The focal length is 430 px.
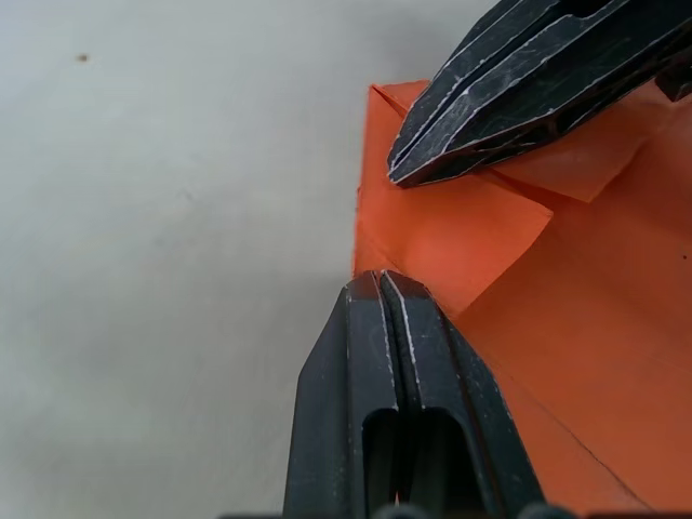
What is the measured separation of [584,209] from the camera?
113 millimetres

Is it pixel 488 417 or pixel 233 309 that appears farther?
pixel 233 309

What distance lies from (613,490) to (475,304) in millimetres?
47

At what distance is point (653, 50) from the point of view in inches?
3.06

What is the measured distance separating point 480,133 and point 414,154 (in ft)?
0.06

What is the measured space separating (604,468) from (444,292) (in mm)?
49

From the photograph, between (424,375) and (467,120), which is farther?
(467,120)

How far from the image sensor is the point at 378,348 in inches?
2.53

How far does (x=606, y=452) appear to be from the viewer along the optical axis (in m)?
0.09

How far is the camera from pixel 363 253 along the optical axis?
0.376 ft

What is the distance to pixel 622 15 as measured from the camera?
0.258 ft

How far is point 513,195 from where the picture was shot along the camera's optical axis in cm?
11.3

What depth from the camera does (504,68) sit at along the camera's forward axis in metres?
0.09

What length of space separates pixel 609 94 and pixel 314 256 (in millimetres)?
81

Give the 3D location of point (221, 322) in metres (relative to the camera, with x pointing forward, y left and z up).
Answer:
(0.119, 0.035, -0.018)

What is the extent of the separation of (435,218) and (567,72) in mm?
42

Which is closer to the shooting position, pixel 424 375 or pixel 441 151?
pixel 424 375

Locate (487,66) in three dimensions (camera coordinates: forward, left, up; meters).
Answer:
(0.091, -0.030, 0.042)

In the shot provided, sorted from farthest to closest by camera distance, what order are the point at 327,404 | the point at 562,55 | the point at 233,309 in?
the point at 233,309 > the point at 562,55 > the point at 327,404

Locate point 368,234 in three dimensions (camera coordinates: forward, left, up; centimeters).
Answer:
(11.6, -0.6, 0.7)

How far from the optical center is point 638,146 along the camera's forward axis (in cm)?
11.9

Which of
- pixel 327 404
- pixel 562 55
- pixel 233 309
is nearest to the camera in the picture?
pixel 327 404

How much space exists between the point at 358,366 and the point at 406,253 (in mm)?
48
